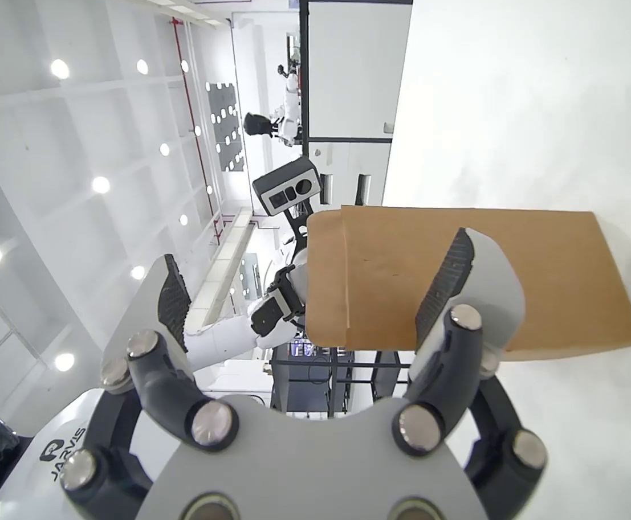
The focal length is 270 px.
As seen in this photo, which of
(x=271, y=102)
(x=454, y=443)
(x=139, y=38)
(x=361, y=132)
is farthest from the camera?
(x=271, y=102)

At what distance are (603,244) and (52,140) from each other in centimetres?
544.5

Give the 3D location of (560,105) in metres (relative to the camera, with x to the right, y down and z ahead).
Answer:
(0.178, -0.112, 0.174)

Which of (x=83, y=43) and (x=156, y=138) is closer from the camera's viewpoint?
(x=83, y=43)

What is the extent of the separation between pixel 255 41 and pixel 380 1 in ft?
21.687

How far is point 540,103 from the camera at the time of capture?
0.192 m

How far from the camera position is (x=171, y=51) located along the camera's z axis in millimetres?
5375

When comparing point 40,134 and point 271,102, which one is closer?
point 40,134

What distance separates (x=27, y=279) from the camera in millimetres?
3443

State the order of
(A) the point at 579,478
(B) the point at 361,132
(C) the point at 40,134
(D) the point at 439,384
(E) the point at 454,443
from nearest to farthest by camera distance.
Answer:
(D) the point at 439,384 < (A) the point at 579,478 < (E) the point at 454,443 < (B) the point at 361,132 < (C) the point at 40,134

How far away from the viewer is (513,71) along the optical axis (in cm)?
21.8

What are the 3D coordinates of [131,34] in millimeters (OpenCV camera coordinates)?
(-3354, -4071, 4452)

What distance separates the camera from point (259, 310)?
225 mm

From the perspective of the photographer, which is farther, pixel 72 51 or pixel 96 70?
pixel 96 70

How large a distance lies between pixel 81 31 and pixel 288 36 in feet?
12.067

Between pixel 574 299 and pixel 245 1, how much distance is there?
7173 mm

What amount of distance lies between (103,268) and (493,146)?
5.626 m

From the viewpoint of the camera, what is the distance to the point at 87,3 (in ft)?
12.010

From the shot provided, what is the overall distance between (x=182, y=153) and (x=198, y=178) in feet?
2.645

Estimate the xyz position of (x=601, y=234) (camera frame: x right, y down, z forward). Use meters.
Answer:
(0.174, -0.015, 0.150)

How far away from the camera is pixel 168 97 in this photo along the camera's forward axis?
5.446 m

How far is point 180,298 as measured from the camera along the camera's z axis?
107 millimetres

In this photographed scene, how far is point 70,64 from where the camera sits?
3.629 metres
